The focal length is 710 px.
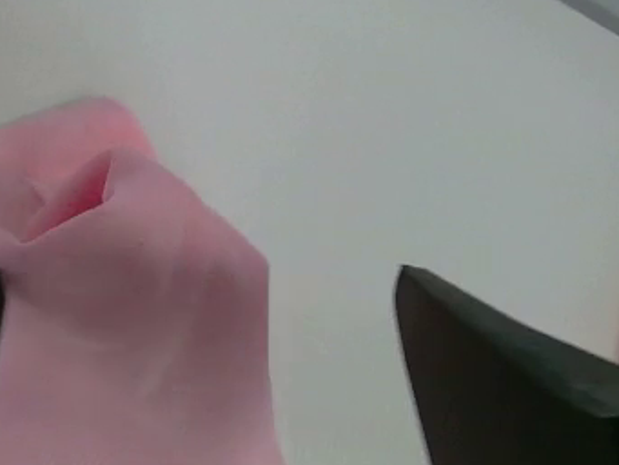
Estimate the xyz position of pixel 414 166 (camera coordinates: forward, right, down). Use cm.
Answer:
(42.3, 5.9, -3.8)

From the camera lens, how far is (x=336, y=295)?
0.378 m

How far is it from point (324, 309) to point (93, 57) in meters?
0.169

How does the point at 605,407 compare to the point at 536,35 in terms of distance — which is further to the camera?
the point at 536,35

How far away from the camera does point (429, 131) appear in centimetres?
43.3

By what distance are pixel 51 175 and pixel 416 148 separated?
22.1cm

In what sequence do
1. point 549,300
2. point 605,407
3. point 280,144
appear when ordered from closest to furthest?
point 605,407 < point 280,144 < point 549,300

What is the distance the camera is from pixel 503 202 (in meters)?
0.467

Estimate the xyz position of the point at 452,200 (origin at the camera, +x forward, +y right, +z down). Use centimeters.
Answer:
(43.8, 8.3, -1.9)

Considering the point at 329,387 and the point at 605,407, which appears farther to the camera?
the point at 329,387

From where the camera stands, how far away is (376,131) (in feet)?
1.338

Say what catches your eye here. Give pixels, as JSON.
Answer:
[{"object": "pink shirt", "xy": [138, 369]}]

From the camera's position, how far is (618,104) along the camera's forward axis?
1.833 ft

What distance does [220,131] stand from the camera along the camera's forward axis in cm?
34.6

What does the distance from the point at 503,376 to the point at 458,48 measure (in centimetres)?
38.5

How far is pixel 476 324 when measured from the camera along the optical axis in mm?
115

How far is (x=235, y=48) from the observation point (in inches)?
14.04

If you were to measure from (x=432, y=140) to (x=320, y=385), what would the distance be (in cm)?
16.3
